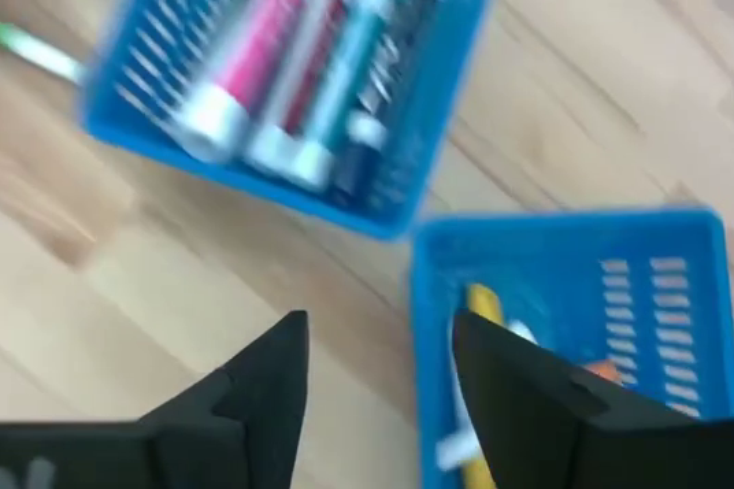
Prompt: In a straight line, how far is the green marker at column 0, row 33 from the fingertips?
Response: I estimate 20.5 cm.

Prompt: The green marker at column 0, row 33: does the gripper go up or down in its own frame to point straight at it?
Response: Move up.

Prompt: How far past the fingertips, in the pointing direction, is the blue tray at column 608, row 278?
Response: About 8.8 cm, forward only.

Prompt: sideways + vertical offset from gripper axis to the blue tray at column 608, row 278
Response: The gripper should go 11.2 cm to the right and 2.7 cm down.

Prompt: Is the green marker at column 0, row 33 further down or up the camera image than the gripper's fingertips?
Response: The green marker at column 0, row 33 is further up in the camera image.

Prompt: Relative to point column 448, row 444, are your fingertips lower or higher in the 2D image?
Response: In the 2D image, the fingertips appear higher than point column 448, row 444.

